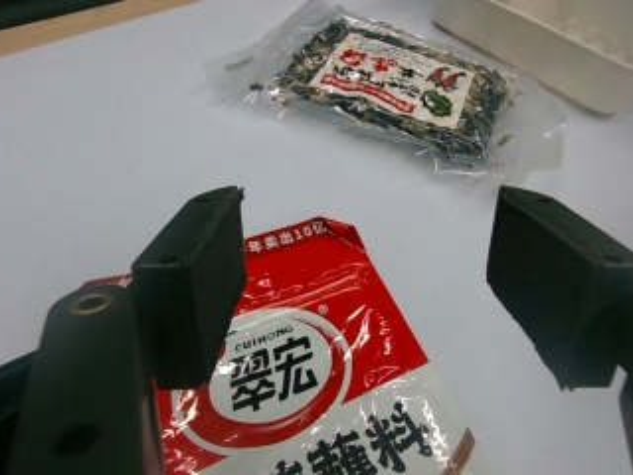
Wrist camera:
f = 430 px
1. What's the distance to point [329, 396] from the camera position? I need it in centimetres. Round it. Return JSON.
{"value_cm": 20}
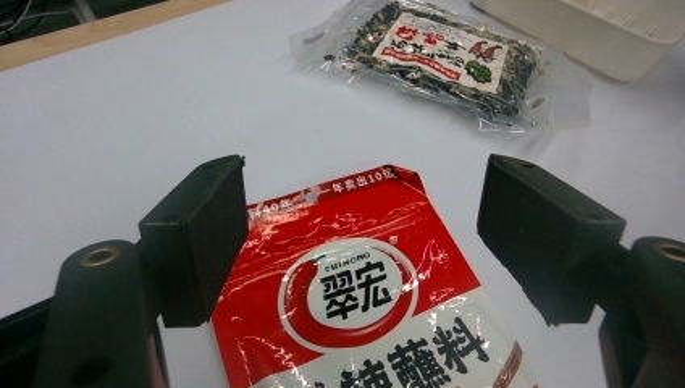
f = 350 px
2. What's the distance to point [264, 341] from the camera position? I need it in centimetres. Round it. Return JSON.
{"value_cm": 19}
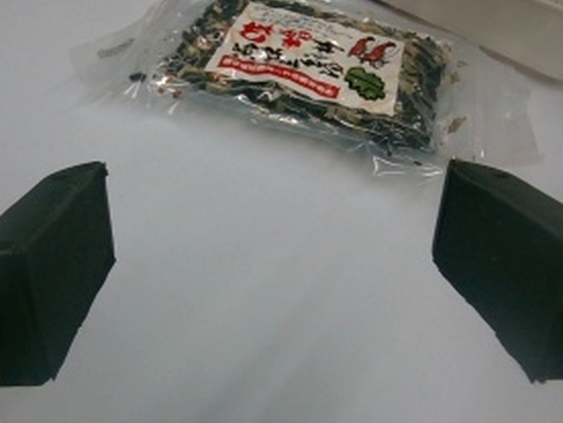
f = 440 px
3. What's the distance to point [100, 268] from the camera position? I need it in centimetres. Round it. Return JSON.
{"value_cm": 9}
